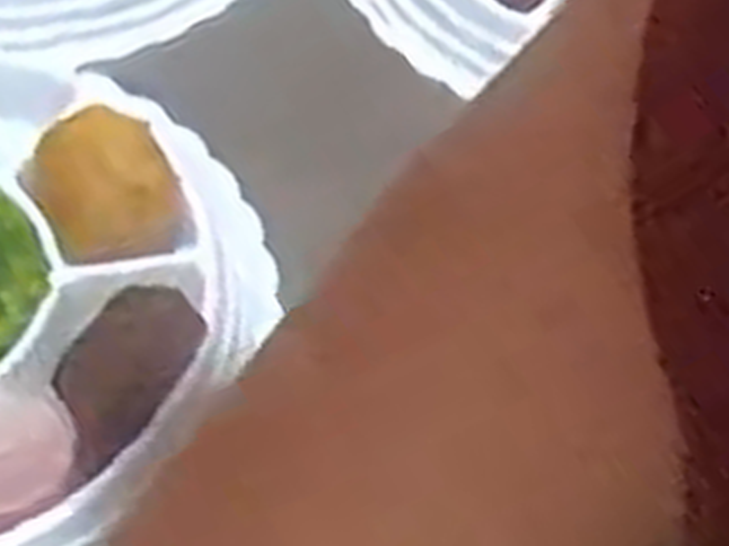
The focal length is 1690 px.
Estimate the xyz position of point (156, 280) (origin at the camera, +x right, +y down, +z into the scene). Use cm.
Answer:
(-6.2, 0.2, 50.6)

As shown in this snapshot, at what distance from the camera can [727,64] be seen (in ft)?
0.873

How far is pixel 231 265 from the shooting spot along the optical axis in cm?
51.6

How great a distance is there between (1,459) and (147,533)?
0.153m

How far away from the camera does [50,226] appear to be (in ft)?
1.691

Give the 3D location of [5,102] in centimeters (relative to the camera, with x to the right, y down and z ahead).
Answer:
(-12.5, -6.0, 58.4)

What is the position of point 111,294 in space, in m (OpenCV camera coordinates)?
(-0.075, 0.006, 0.499)

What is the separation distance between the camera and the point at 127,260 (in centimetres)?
50.5

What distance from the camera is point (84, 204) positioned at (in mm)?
520

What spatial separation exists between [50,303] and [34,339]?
1.2 centimetres

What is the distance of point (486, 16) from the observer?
0.597m

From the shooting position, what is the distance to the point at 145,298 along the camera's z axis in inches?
19.87

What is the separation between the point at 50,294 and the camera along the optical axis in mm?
496

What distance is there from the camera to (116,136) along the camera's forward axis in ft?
1.733
